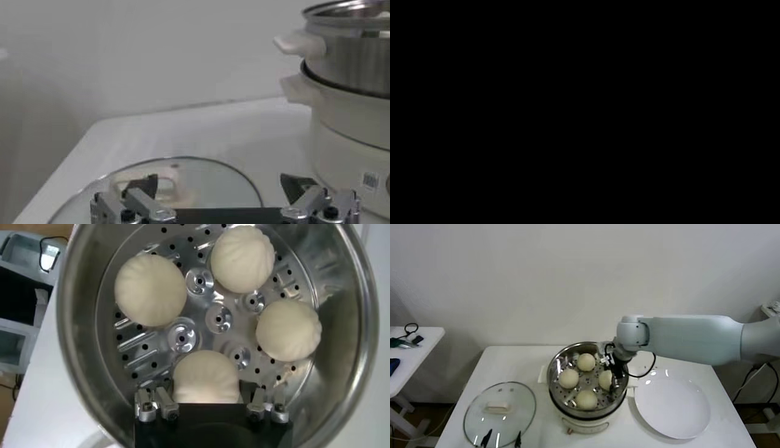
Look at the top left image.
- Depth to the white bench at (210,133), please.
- 60.4 cm
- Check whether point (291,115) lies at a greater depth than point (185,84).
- no
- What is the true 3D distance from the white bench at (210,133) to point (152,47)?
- 24.7 cm
